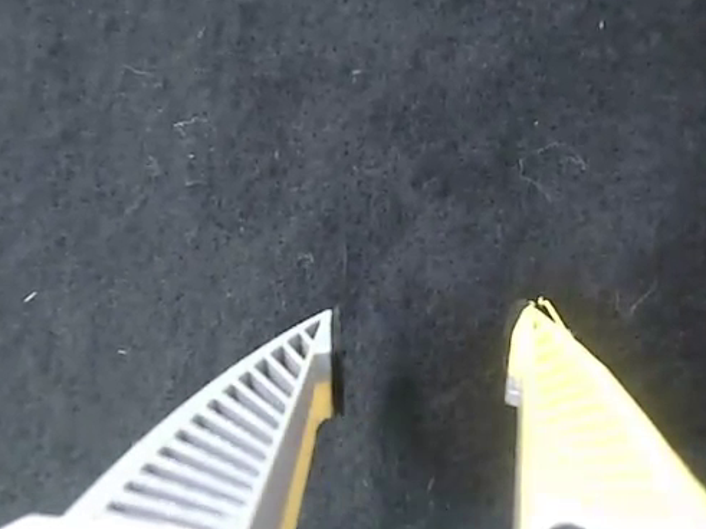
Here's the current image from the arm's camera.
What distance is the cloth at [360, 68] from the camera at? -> 146 mm
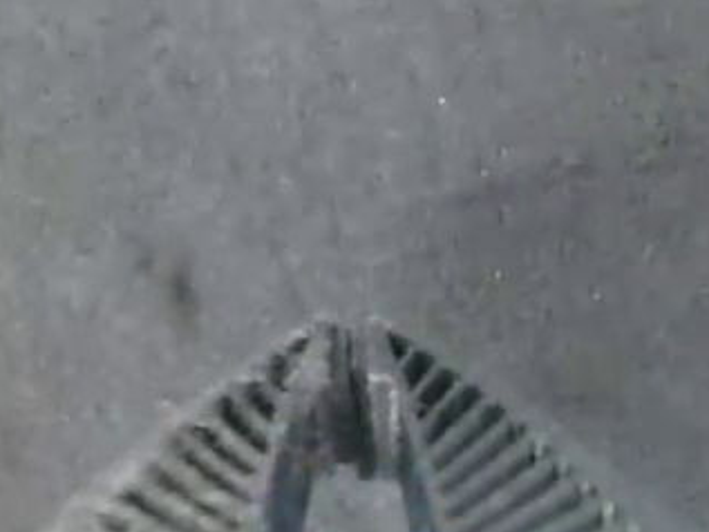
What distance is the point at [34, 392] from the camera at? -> 161 mm
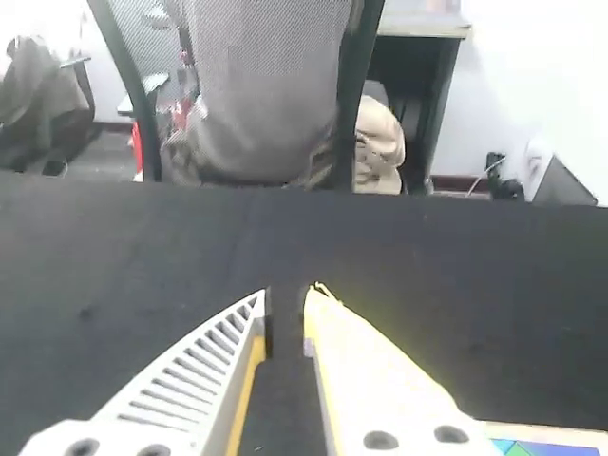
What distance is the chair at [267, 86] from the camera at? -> 695 mm
